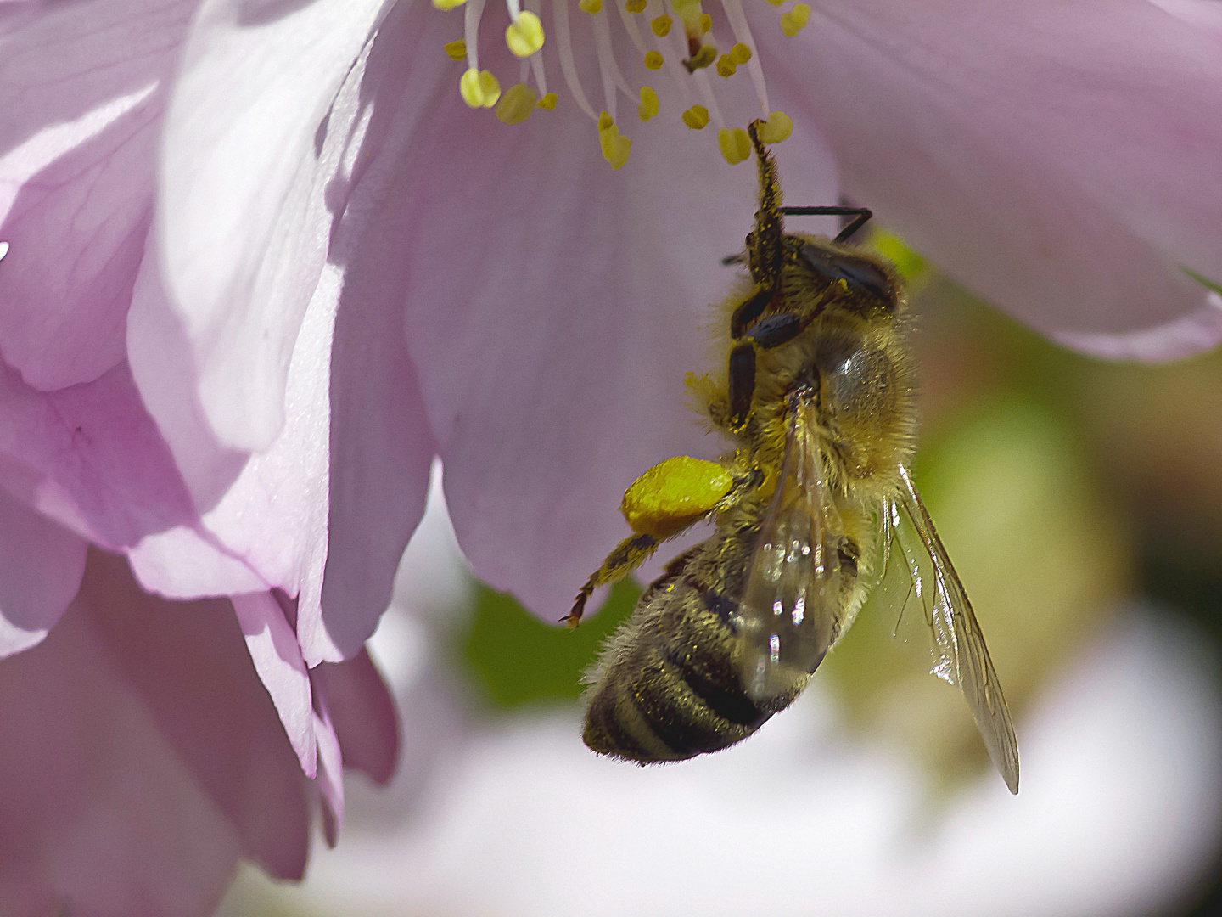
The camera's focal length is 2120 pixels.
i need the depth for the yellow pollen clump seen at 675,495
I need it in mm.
50 mm.
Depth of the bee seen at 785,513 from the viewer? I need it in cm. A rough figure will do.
5 cm.
